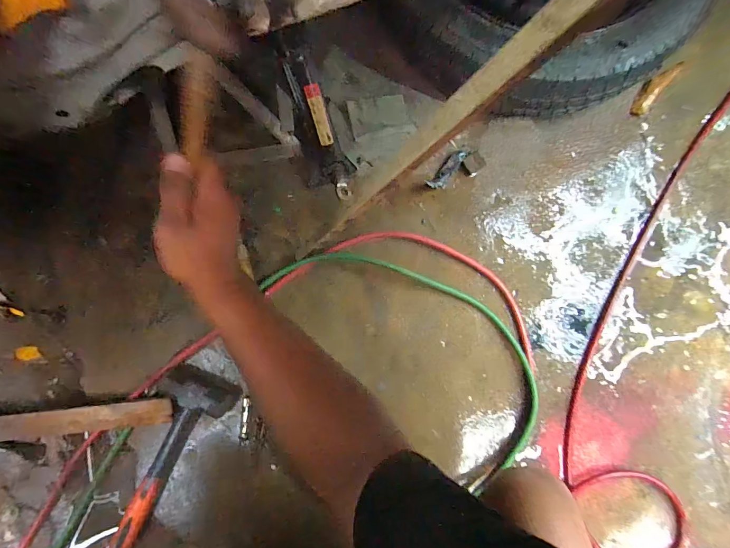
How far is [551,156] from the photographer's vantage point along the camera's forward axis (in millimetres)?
709

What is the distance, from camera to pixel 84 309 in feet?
2.334

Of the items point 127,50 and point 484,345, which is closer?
point 127,50

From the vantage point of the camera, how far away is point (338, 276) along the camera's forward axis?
0.691m

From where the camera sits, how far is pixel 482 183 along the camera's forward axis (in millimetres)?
713

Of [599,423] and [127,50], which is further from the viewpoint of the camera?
[599,423]

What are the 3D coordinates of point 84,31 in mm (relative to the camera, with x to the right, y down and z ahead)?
(-187, -162, 239)

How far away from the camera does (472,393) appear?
0.689m

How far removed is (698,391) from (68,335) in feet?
4.026

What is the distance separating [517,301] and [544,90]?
391mm

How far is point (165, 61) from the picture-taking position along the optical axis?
315 mm

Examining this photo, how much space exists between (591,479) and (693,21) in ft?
2.693

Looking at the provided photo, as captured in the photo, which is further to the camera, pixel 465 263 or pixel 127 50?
pixel 465 263

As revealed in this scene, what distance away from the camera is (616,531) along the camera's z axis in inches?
26.32

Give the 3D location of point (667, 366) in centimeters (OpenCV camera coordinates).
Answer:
(58.4, 17.9, 67.4)

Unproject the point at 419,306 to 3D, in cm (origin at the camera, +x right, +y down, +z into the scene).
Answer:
(10.7, 6.2, 68.6)

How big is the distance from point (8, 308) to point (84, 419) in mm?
272

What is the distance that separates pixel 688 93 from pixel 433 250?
61.1 cm

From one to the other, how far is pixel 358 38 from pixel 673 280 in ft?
2.574

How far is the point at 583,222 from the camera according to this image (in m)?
0.681

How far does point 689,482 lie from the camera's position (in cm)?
66.6
